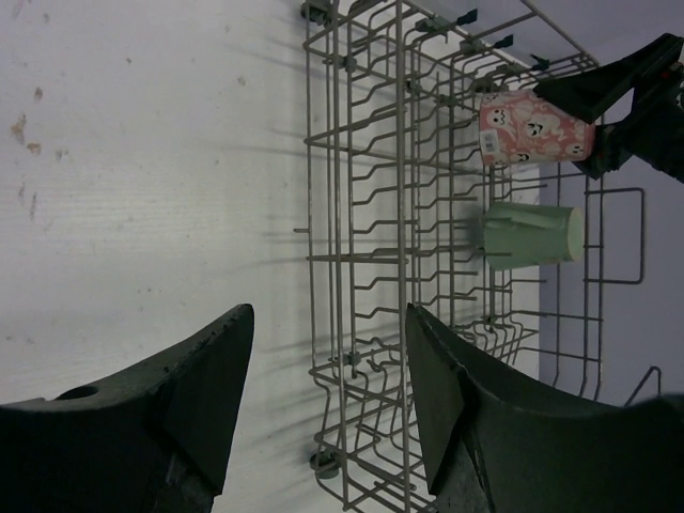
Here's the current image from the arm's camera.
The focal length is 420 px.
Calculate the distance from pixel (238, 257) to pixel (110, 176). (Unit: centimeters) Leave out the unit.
12.7

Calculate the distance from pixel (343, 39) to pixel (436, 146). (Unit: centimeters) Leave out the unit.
19.6

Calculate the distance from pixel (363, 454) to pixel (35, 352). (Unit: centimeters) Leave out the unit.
37.1

